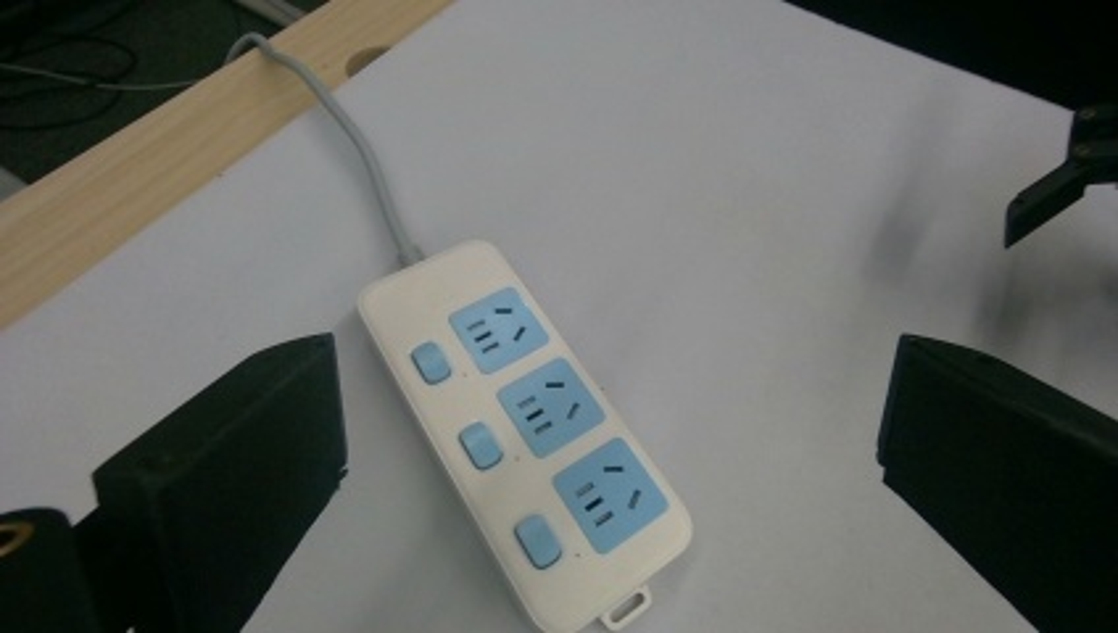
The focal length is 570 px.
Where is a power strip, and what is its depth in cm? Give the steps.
Position in the image: (581, 515)
Edge pixels: (454, 480), (603, 395)
Size in pixels = √((603 − 454)² + (480 − 395)²) = 172 px
Physical size ≈ 6.9 cm
Distance from the camera = focal length × physical size ÷ size in pixels = 570 × 6.9 ÷ 172 = 22.9 cm
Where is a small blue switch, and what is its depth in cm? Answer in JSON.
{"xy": [536, 539], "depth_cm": 20.7}
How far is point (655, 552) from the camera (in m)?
0.210
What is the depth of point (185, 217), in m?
0.299
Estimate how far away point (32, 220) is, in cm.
31.5
